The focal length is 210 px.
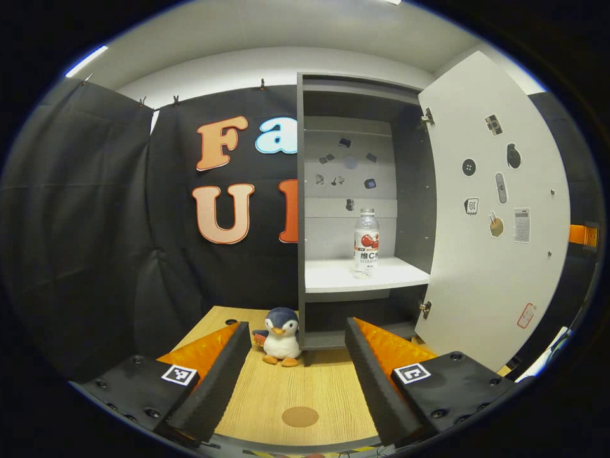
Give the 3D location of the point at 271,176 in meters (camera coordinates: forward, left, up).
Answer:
(0.938, 0.160, 0.282)

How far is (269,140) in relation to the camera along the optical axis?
3.048 ft

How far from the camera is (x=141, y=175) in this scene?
2.647 feet

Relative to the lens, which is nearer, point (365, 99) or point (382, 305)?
point (365, 99)

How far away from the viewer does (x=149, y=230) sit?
851 mm

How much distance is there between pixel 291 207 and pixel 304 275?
538mm

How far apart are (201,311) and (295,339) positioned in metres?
0.777

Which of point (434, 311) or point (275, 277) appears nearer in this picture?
point (434, 311)

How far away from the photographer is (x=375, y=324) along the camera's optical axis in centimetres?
57.3

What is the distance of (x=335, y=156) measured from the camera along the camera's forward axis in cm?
74.3

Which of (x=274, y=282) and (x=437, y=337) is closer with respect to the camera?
(x=437, y=337)

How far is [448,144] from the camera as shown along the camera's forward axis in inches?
14.85

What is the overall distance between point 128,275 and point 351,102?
4.065 ft

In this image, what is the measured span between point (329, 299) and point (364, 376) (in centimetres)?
71.3

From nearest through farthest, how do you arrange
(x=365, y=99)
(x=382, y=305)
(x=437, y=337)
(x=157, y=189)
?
1. (x=437, y=337)
2. (x=365, y=99)
3. (x=382, y=305)
4. (x=157, y=189)

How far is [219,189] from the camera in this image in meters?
0.925

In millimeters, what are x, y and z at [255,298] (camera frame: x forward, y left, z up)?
(1000, 261, -413)

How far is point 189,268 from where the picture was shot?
99.2cm

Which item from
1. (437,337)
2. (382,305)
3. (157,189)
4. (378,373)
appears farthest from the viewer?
(157,189)

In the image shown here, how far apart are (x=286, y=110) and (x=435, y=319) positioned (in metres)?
1.192

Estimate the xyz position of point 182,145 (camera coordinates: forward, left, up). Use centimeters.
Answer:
(90.0, 67.6, 53.0)

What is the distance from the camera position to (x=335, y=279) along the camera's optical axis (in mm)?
524

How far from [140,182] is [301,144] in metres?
0.944
